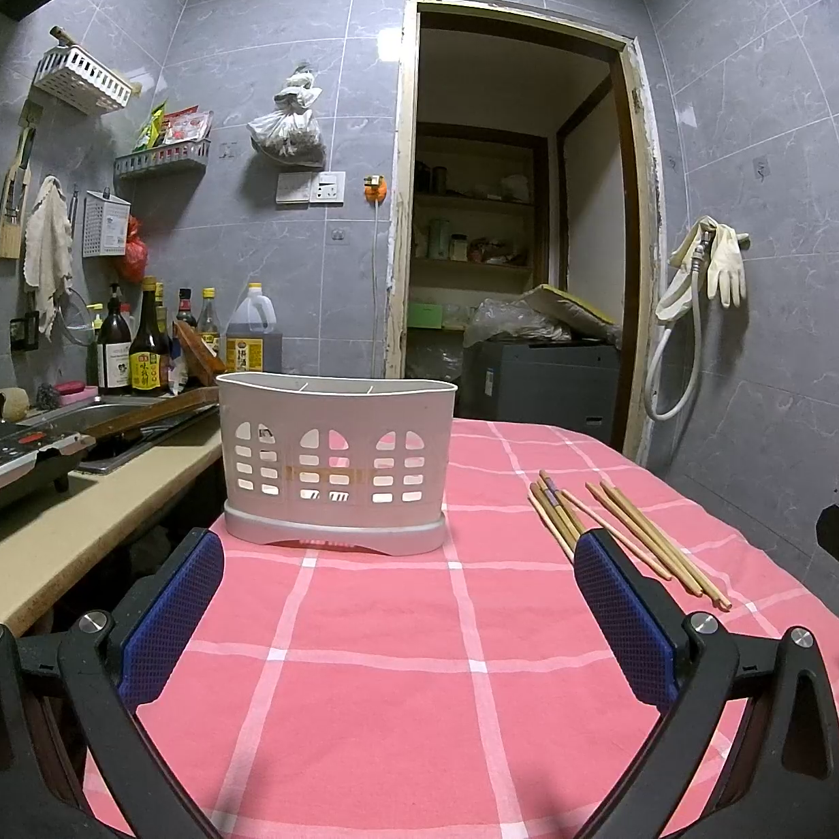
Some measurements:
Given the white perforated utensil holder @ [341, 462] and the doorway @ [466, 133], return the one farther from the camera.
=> The doorway.
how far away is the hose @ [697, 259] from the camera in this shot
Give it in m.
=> 0.790m.
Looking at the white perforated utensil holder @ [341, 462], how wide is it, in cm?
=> 17.6cm.
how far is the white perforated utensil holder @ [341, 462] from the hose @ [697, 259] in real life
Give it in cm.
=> 102.2cm.
